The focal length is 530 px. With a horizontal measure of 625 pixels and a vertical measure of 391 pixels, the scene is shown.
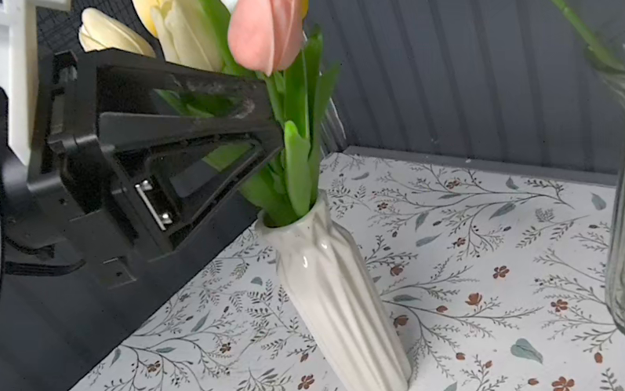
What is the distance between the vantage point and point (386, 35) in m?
0.689

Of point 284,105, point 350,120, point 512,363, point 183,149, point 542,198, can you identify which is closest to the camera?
point 183,149

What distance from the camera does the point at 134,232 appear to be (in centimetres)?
25.5

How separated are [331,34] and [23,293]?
0.477m

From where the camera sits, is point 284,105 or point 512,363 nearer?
point 284,105

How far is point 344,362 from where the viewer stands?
40.2 centimetres

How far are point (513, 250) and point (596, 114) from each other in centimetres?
16.5

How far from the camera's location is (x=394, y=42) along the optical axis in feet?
2.255

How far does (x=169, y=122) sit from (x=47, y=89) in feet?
0.177

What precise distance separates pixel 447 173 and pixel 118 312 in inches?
17.98

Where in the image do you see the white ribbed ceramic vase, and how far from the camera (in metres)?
[339,313], 0.379 metres

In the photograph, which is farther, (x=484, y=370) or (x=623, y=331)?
(x=484, y=370)

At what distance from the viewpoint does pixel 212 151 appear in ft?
0.842

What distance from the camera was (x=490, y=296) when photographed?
1.564 feet

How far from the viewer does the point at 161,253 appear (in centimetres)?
26.2

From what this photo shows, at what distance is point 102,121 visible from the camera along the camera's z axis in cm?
24.2

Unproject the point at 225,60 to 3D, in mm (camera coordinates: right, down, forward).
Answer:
(-43, -66, 317)

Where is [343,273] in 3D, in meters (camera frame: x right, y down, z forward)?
(0.023, 0.052, 0.368)
